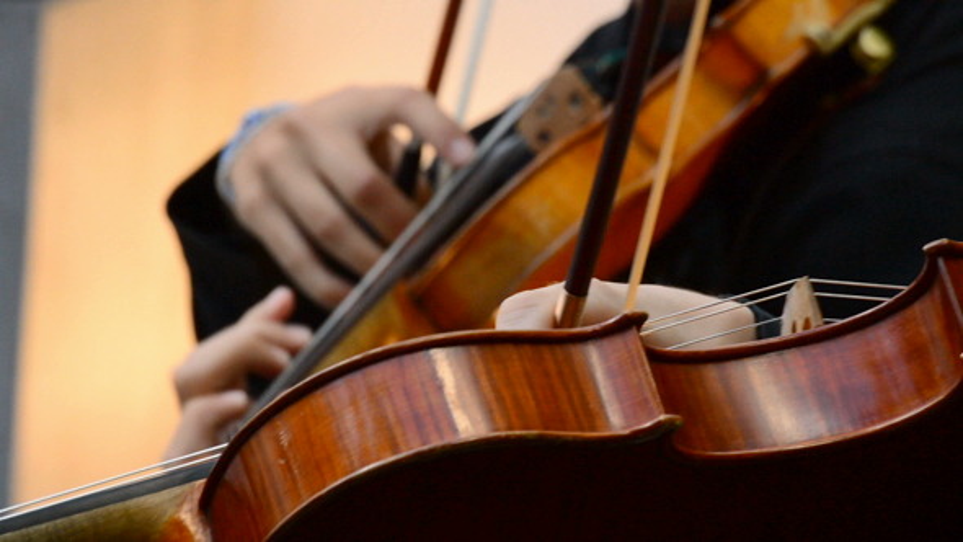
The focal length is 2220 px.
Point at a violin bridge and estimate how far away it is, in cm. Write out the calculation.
Location: (800, 309)
Edge pixels: (795, 332), (807, 278)
Span in pixels = √((807 - 795)² + (332 - 278)²) = 55 px
True span ≈ 1.9 cm
Distance = focal length · true span / span in pixels = 2220 · 1.9 / 55 = 76.7 cm
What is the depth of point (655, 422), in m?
0.704
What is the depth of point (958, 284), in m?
0.713
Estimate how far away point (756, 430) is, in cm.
72.7
